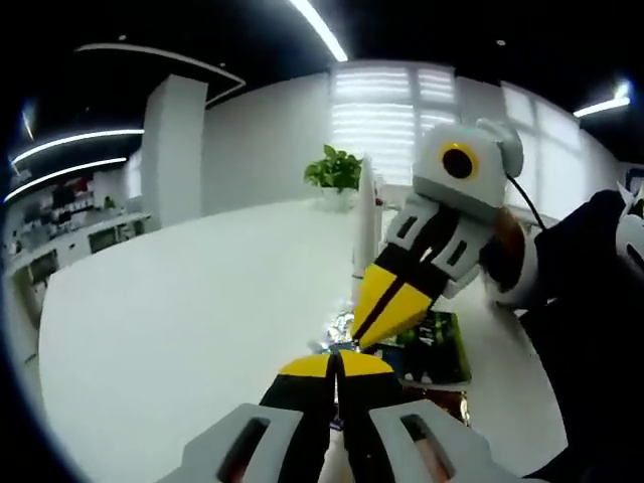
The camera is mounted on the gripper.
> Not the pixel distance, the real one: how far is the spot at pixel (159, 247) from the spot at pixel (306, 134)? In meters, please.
My estimate is 2.40 m.
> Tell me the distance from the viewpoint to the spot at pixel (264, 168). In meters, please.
It's roughly 2.64 m from the lens.
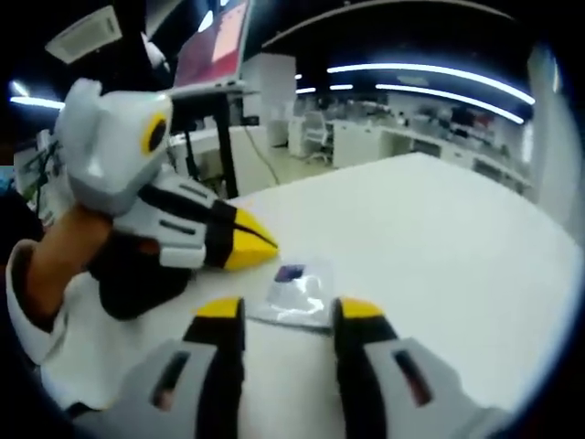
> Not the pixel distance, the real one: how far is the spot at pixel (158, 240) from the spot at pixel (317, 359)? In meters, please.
My estimate is 0.13 m.
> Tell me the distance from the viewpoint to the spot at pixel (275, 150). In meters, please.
It's roughly 4.21 m from the lens.
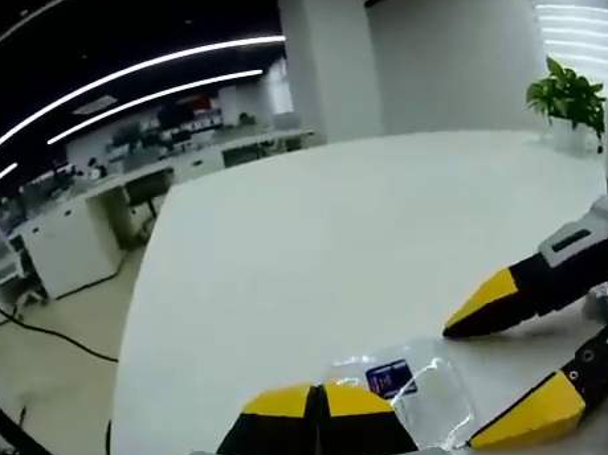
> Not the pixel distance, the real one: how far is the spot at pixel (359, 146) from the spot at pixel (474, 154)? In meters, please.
My estimate is 0.37 m.
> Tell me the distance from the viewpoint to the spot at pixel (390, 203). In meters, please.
It's roughly 0.33 m from the lens.
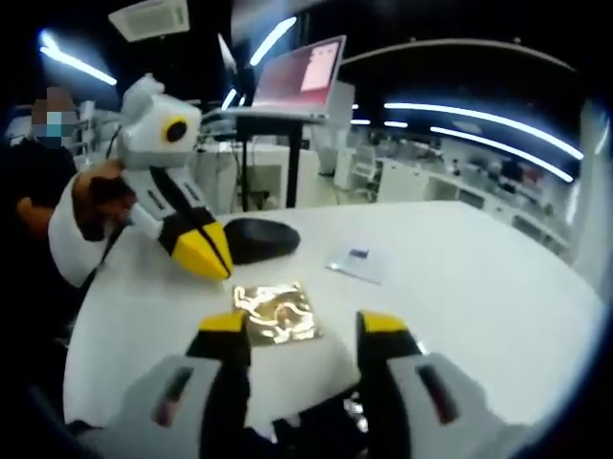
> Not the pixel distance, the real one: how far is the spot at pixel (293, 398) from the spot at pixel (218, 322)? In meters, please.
My estimate is 0.07 m.
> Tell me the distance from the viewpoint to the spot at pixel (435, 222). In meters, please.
It's roughly 0.41 m from the lens.
